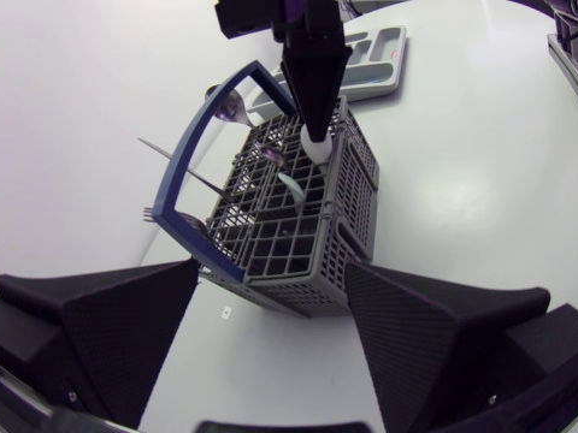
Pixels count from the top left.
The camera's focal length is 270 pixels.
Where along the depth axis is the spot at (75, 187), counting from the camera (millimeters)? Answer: About 487 millimeters.
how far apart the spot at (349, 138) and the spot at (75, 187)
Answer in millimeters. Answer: They're about 598 millimeters apart.
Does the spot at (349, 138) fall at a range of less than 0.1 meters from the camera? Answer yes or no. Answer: No.
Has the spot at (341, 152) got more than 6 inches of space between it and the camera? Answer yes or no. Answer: Yes.
